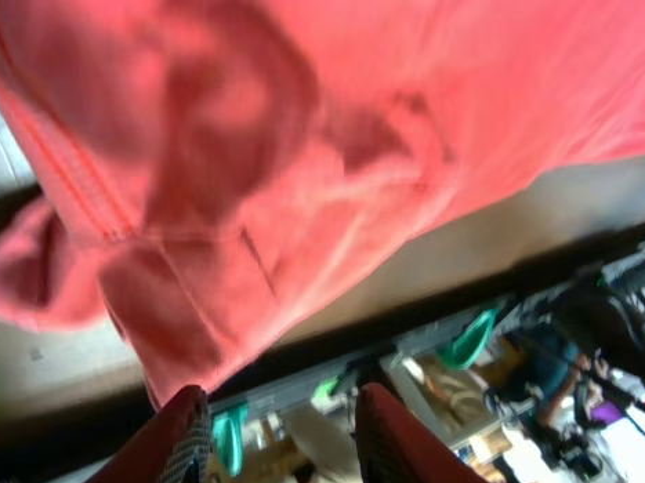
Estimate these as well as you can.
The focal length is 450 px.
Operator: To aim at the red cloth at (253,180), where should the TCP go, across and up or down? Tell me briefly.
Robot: About 9 millimetres to the left and 30 millimetres up.
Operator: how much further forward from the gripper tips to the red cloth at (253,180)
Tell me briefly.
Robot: I'd say 62 millimetres.
